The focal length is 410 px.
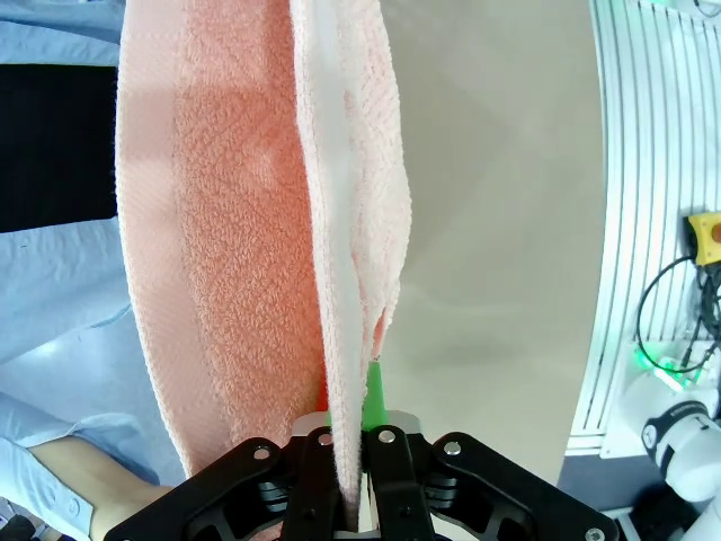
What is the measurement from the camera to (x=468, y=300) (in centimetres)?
47.2

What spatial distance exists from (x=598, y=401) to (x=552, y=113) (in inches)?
19.87

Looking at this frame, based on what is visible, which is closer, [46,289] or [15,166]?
[15,166]

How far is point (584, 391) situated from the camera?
62.0 centimetres

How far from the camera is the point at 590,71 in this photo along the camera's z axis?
38.4 cm

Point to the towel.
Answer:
[238, 225]

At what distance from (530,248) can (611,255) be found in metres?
0.234

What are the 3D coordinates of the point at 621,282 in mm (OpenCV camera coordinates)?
(426, 9, 570)

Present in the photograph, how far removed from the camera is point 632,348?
0.587 m

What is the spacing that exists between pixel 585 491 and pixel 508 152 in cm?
186.7

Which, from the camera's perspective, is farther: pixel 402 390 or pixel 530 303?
pixel 402 390

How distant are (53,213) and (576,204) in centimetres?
61.1

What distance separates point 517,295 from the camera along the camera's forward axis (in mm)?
461

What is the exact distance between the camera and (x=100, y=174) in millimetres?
434

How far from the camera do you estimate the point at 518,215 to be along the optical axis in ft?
1.445

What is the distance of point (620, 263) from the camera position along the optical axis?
0.564 metres

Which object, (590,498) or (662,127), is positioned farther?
(590,498)

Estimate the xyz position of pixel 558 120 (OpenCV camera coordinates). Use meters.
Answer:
(0.229, -0.180, 0.407)
